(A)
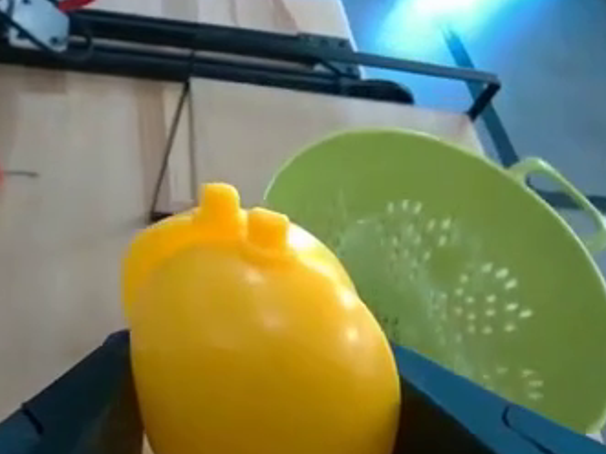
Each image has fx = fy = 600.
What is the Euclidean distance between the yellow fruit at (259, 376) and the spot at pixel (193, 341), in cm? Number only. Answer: 1
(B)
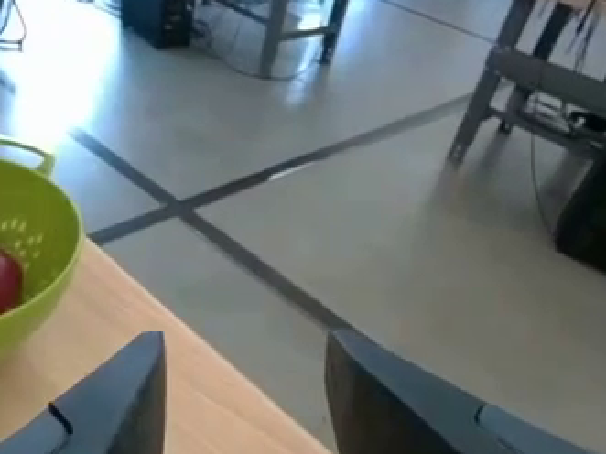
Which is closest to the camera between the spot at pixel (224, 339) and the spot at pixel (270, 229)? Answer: spot at pixel (224, 339)
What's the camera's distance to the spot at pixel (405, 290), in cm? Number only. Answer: 216
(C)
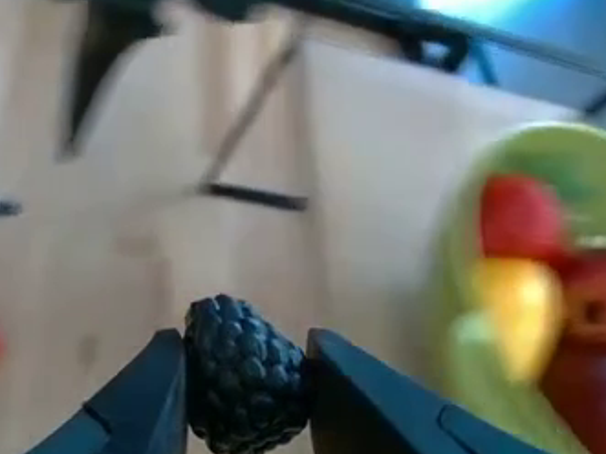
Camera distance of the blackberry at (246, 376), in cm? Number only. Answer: 10
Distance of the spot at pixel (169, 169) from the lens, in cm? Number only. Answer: 43
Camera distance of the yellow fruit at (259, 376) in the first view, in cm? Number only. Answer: 7
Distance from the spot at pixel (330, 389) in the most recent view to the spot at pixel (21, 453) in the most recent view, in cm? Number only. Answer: 26
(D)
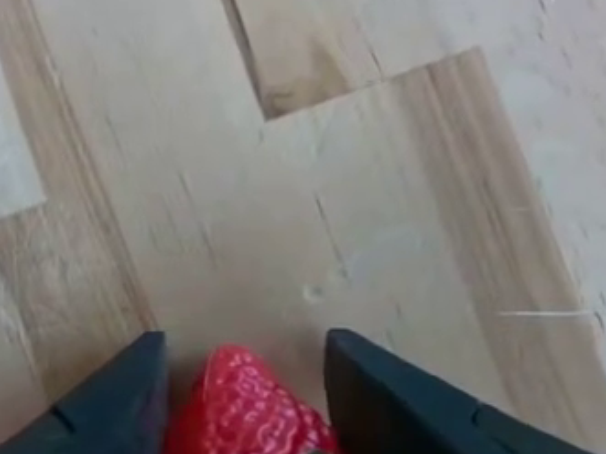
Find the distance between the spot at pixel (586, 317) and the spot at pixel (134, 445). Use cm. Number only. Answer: 9
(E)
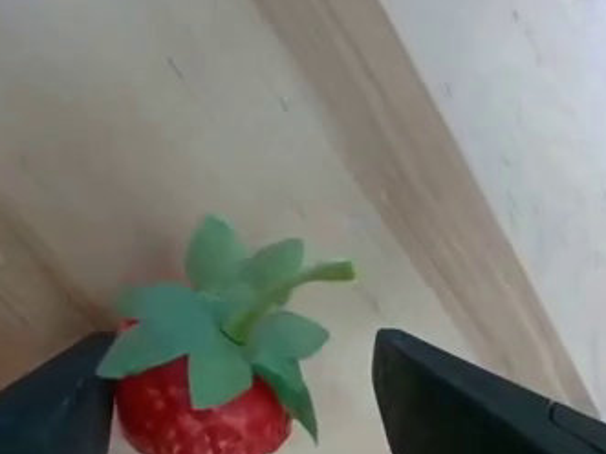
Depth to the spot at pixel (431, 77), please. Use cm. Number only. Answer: 12
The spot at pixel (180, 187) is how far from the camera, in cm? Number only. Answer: 11
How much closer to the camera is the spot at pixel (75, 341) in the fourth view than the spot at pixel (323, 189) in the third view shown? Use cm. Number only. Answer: 17
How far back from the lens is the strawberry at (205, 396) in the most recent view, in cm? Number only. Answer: 10
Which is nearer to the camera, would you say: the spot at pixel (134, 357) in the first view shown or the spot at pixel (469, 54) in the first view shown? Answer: spot at pixel (134, 357) in the first view shown
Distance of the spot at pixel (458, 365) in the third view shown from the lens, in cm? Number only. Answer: 16
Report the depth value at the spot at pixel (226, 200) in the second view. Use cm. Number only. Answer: 237
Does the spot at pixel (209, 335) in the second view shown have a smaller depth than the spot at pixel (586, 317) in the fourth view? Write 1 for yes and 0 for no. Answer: 0
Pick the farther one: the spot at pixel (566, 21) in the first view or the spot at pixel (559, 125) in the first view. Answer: spot at pixel (566, 21) in the first view
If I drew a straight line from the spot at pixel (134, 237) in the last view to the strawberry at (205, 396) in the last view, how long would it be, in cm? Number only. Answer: 3
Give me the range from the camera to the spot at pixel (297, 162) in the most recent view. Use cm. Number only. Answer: 12
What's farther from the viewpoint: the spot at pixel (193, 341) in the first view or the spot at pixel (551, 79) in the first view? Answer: spot at pixel (551, 79) in the first view
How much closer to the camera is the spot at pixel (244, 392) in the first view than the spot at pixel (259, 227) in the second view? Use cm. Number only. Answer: 219
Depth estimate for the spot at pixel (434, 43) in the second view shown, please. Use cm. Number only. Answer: 455
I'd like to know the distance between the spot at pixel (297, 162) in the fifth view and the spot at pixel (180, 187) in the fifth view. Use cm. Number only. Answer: 2
